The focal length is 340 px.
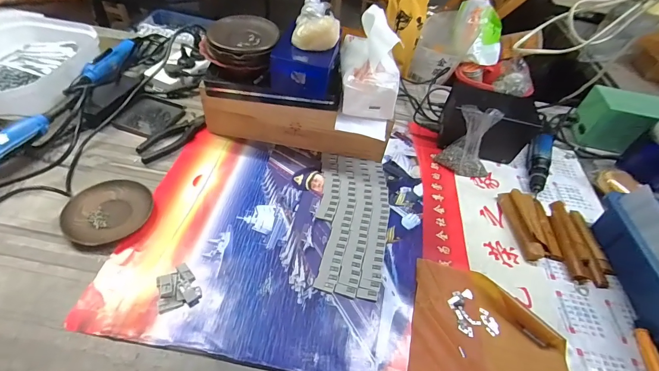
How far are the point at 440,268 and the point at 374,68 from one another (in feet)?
1.03

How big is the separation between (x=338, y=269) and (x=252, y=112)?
315 millimetres

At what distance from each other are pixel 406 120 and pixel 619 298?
0.48m

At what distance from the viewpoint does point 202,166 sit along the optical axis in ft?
1.93

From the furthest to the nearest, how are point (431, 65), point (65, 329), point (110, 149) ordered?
point (431, 65) > point (110, 149) > point (65, 329)

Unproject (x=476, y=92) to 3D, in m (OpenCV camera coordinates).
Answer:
(0.289, -0.182, 0.664)

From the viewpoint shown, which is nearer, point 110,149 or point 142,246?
point 142,246

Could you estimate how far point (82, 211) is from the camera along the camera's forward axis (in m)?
0.49

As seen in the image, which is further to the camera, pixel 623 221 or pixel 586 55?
pixel 586 55

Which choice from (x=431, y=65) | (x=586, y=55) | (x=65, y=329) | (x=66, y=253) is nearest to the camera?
(x=65, y=329)

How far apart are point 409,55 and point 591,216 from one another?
530mm

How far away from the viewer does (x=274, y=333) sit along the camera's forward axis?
41.0cm

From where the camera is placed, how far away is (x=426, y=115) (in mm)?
770

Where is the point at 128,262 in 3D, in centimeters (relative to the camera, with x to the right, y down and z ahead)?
(-26.9, 10.4, 45.4)

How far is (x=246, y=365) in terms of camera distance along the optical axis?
380 millimetres

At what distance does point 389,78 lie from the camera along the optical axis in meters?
0.52

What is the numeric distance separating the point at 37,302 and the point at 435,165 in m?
0.64

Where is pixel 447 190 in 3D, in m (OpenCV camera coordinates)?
(0.219, 0.008, 0.627)

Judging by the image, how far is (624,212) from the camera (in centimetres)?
53.7

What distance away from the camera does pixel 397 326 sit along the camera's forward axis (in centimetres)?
43.5

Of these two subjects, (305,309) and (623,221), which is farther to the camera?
(623,221)

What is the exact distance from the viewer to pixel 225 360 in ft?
1.25

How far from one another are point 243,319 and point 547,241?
49.9 cm
